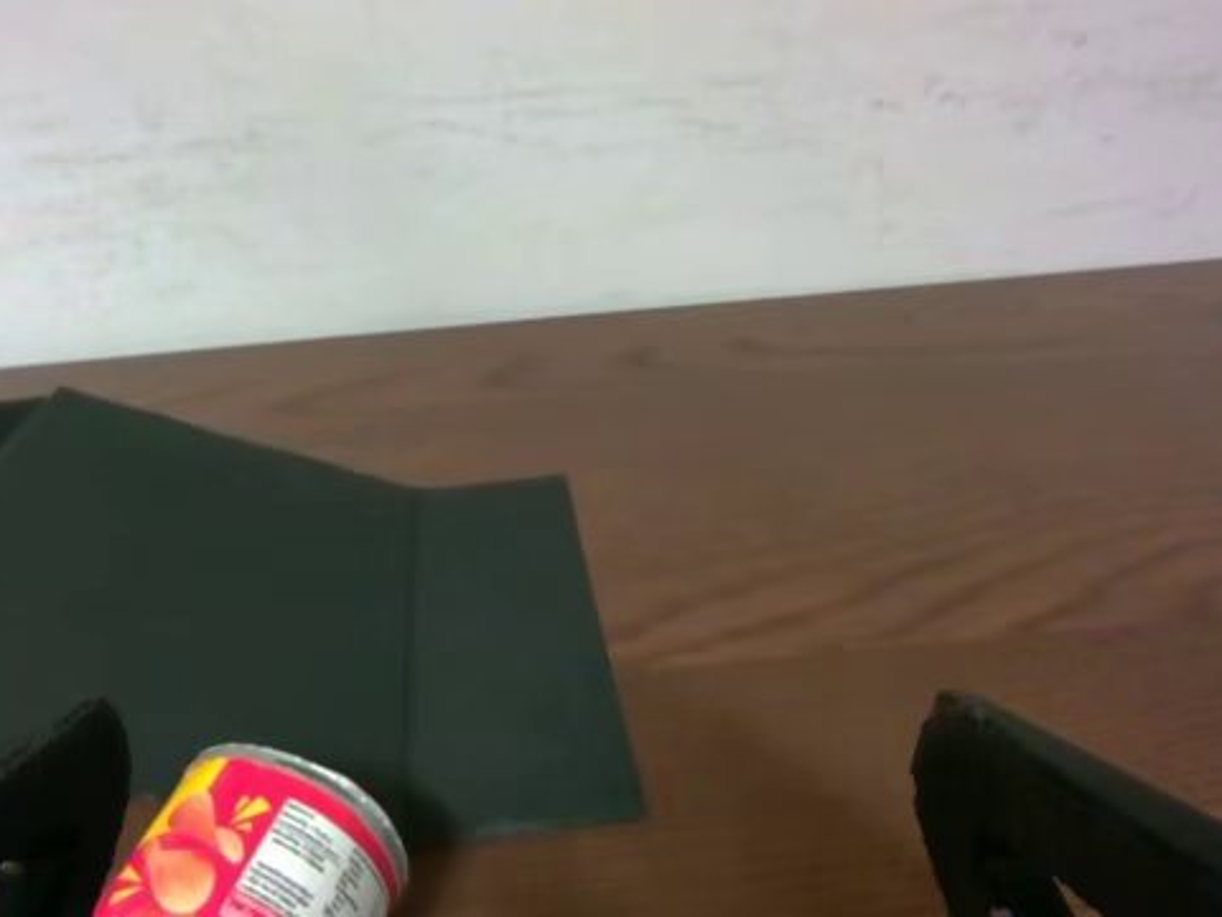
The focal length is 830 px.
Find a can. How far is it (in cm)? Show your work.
Location: (271, 841)
Opposite edges: (146, 830), (395, 830)
Size in pixels = 395 - 146 = 249 px
Physical size: about 6.1 cm
Distance from the camera = focal length * physical size / size in pixels = 830 * 6.1 / 249 = 20.3 cm
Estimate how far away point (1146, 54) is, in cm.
54.5
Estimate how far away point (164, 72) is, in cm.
52.6
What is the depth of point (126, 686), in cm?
26.6
